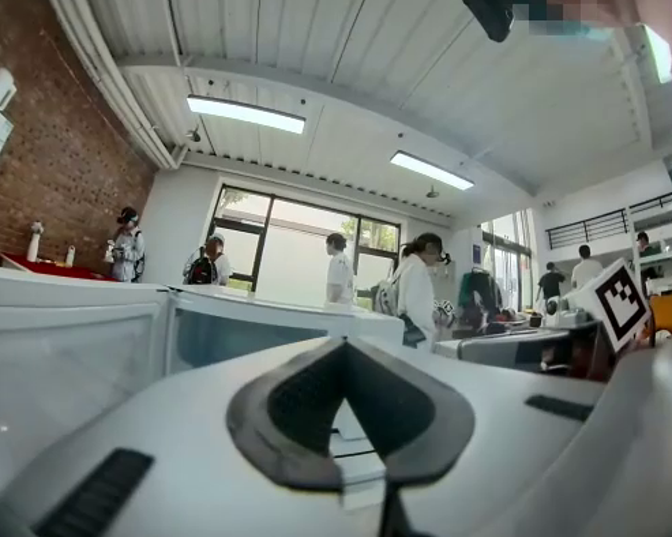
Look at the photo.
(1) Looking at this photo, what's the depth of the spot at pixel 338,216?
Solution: 3556 millimeters
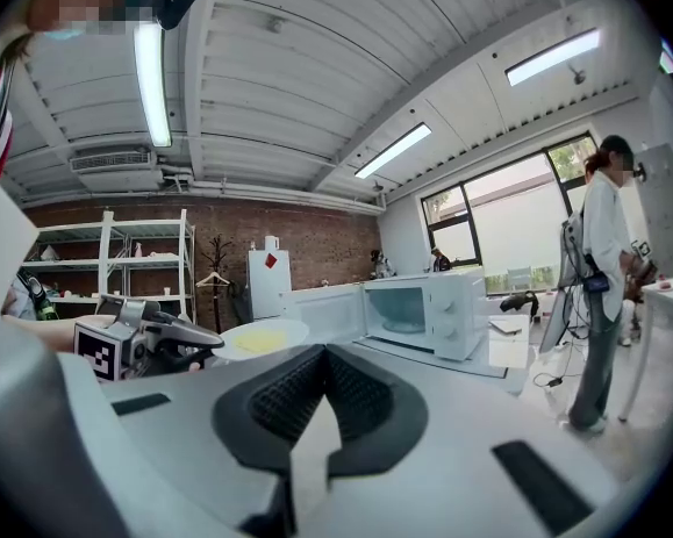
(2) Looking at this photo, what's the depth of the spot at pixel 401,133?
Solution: 1865 millimeters
